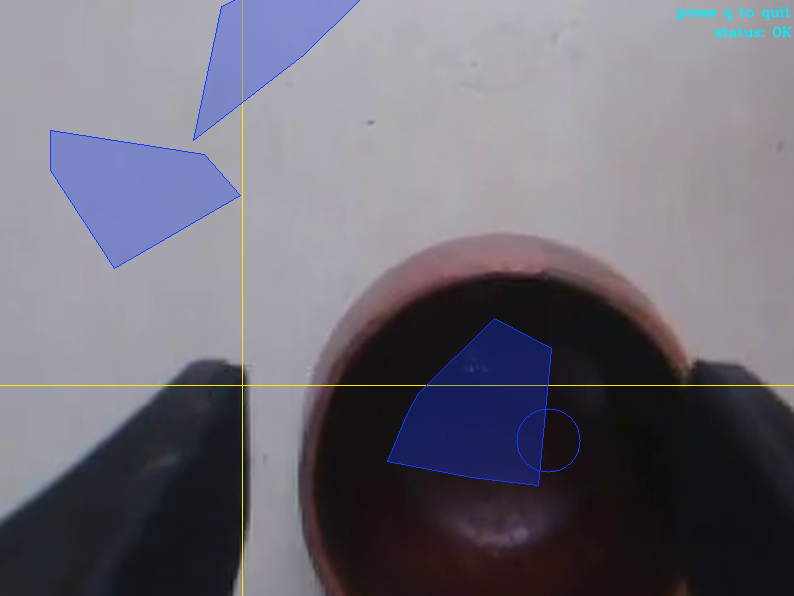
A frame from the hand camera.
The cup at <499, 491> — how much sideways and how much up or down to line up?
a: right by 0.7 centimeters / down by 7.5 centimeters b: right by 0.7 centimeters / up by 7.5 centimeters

a: right by 0.7 centimeters / down by 7.5 centimeters

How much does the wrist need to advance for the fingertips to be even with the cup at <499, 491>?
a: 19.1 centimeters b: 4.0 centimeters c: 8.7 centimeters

c: 8.7 centimeters

